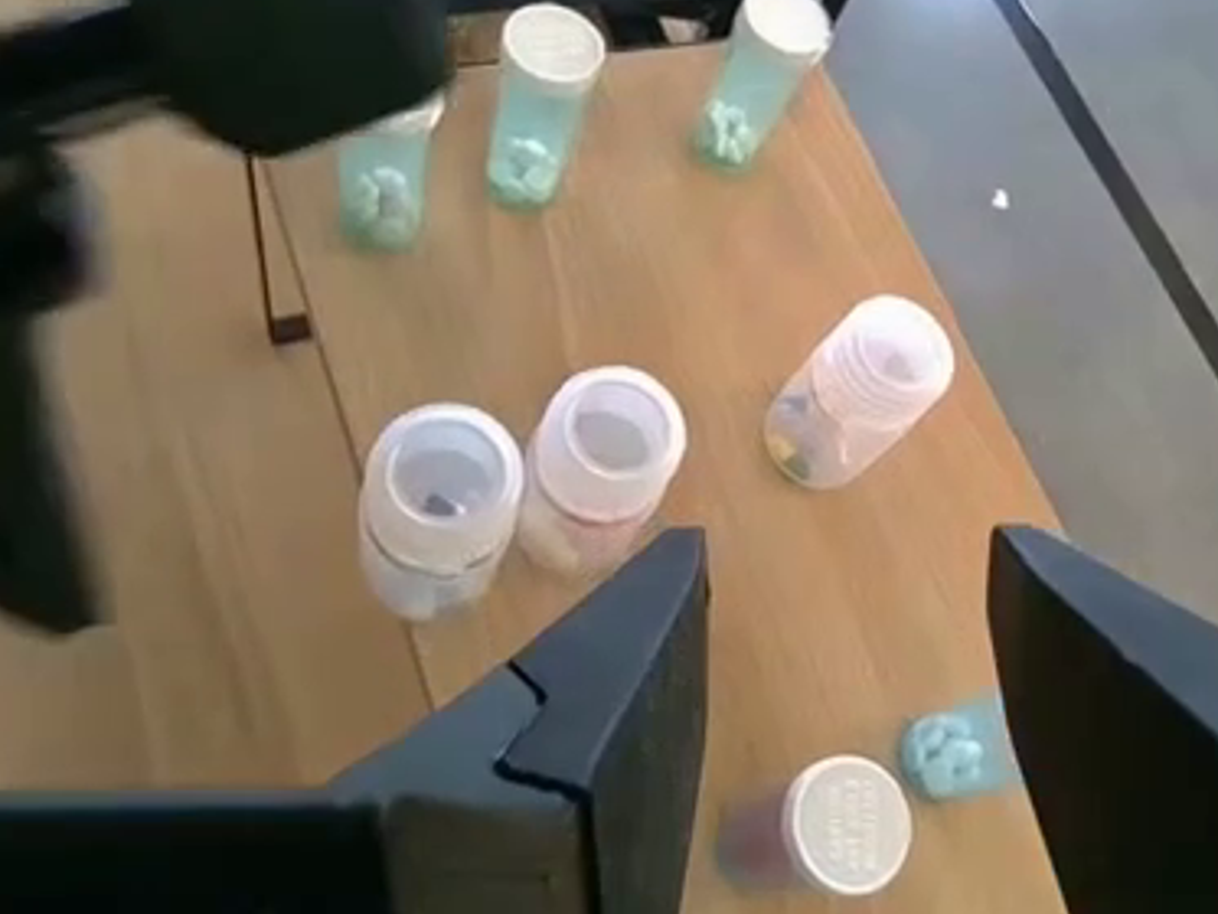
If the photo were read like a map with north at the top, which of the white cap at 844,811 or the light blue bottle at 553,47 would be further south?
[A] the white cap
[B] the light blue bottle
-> A
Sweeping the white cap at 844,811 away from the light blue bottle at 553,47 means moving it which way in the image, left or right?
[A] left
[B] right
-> B
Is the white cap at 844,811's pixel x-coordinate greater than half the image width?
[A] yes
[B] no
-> A
